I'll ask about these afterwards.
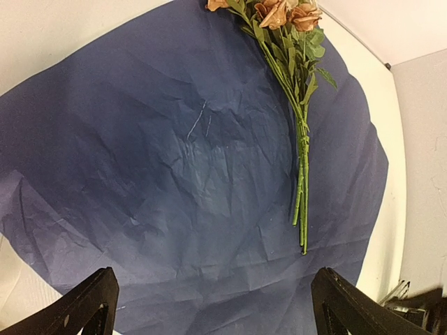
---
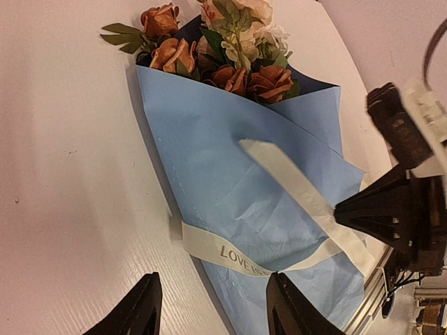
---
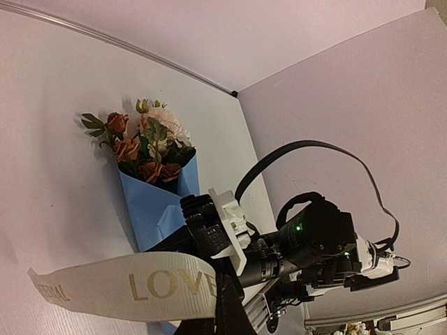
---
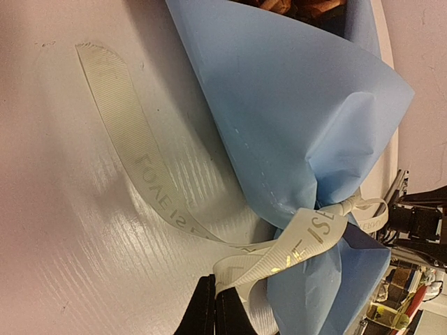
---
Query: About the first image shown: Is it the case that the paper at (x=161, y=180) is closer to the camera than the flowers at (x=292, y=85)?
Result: yes
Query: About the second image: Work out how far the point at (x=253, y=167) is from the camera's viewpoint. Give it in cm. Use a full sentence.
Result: The depth of the point at (x=253, y=167) is 21.6 centimetres.
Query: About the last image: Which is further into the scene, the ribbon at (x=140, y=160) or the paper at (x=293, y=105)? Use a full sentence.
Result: For the ribbon at (x=140, y=160) versus the paper at (x=293, y=105), the deeper object is the ribbon.
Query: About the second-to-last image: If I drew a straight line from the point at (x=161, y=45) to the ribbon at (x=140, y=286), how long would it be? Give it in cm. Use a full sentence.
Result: The ribbon at (x=140, y=286) lies at a distance from the point at (x=161, y=45) of about 65.4 centimetres.
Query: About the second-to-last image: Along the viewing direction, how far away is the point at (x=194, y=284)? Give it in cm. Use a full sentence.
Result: The estimated depth of the point at (x=194, y=284) from the camera is 8.1 centimetres.
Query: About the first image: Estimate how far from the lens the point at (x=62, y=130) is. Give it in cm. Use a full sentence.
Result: The photo places the point at (x=62, y=130) at a depth of 18.0 centimetres.
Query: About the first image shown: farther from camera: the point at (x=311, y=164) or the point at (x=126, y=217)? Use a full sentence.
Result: Between the point at (x=311, y=164) and the point at (x=126, y=217), the one lying at greater depth is the point at (x=311, y=164).
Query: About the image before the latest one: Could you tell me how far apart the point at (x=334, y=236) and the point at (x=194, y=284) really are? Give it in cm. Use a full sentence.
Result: The straight-line distance between the point at (x=334, y=236) and the point at (x=194, y=284) is 16.4 centimetres.
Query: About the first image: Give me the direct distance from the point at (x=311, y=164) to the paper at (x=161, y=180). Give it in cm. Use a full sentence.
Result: distance from the point at (x=311, y=164) to the paper at (x=161, y=180) is roughly 22.3 centimetres
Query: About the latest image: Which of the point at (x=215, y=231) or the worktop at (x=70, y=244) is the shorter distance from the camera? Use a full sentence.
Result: Between the worktop at (x=70, y=244) and the point at (x=215, y=231), the nearer to the camera turns out to be the worktop at (x=70, y=244).
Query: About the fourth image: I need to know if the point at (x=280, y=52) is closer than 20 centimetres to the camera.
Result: yes
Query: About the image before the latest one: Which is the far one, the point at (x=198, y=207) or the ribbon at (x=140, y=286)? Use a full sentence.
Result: Of the pair the point at (x=198, y=207) and the ribbon at (x=140, y=286), the one farther out is the point at (x=198, y=207).
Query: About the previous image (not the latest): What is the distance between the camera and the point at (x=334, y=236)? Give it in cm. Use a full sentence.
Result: Looking through the camera, the point at (x=334, y=236) is about 19.4 centimetres away.
